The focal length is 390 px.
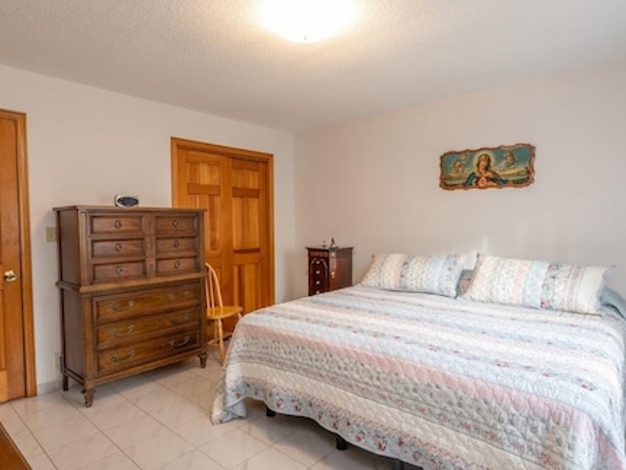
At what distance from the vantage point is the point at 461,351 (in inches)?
71.3

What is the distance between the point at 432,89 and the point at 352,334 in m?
2.19

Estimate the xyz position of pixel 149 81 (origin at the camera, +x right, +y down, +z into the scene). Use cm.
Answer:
(-123, -114, 290)

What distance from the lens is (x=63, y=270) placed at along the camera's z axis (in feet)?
9.22

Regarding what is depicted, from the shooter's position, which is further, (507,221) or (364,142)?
(364,142)

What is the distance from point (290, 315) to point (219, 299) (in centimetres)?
142

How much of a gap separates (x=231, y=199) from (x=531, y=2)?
303 centimetres

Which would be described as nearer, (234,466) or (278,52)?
(234,466)

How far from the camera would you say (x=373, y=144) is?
4018 millimetres

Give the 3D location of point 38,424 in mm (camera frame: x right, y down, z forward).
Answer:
(-1723, 1185, 2373)

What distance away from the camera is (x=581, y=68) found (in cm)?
287

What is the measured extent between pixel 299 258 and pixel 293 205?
0.66 meters

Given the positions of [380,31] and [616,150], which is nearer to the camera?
[380,31]

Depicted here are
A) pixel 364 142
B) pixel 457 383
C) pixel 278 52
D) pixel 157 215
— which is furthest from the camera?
pixel 364 142

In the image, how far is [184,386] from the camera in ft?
9.66

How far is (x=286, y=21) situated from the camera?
6.78ft

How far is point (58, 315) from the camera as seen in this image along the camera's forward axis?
2.88m

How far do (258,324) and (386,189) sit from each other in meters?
2.12

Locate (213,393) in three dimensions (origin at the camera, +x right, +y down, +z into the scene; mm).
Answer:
(-735, 1167, 2833)

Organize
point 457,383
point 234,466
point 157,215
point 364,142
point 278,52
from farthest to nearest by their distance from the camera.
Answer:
point 364,142, point 157,215, point 278,52, point 234,466, point 457,383

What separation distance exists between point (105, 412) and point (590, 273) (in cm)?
332

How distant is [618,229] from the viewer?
110 inches

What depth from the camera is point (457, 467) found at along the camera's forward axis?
5.27ft
